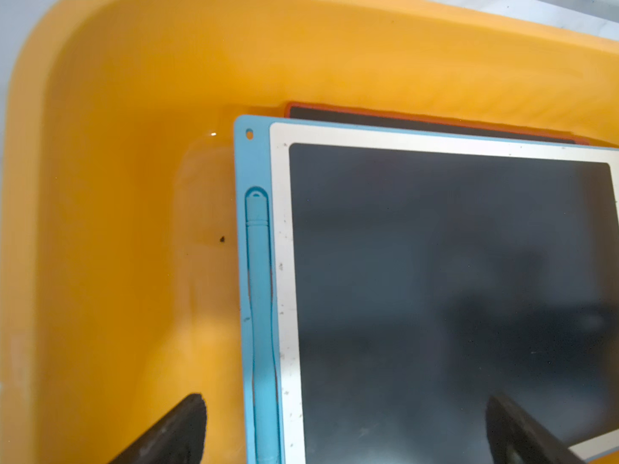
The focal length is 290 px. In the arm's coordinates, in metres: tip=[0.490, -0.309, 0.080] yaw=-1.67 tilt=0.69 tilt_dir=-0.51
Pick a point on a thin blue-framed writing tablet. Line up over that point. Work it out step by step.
Thin blue-framed writing tablet: at (452, 309)
Going straight down, the gripper lands at: (322, 380)
Offset right in the picture: about 0.072 m
Offset up in the picture: about 0.028 m
Picture right, in the arm's axes = (cos(yaw), sin(yaw)) = (cos(-1.67), sin(-1.67)) = (-0.099, -0.995)
Picture up, in the arm's axes = (-sin(yaw), cos(yaw)) = (0.995, -0.099)
Move = offset right * picture right + offset up * picture up = 0.072 * (-0.099, -0.995) + 0.028 * (0.995, -0.099) = (0.021, -0.074) m
Goal = tip + move = (0.490, -0.309) + (0.021, -0.074) = (0.511, -0.383) m
Distance to move = sqrt(0.021^2 + (-0.074)^2) = 0.077 m
Lined up already (within 0.02 m)? 0.077 >= 0.02, so no
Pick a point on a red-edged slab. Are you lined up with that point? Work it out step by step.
Red-edged slab: at (429, 120)
Going straight down, the gripper lands at: (322, 380)
Offset right in the picture: about 0.067 m
Offset up in the picture: about 0.134 m
Picture right, in the arm's axes = (cos(yaw), sin(yaw)) = (cos(-1.67), sin(-1.67)) = (-0.099, -0.995)
Picture up, in the arm's axes = (-sin(yaw), cos(yaw)) = (0.995, -0.099)
Move = offset right * picture right + offset up * picture up = 0.067 * (-0.099, -0.995) + 0.134 * (0.995, -0.099) = (0.127, -0.080) m
Goal = tip + move = (0.490, -0.309) + (0.127, -0.080) = (0.617, -0.389) m
Distance to move = sqrt(0.127^2 + (-0.080)^2) = 0.150 m
Lined up (within 0.02 m)? 0.150 >= 0.02, so no
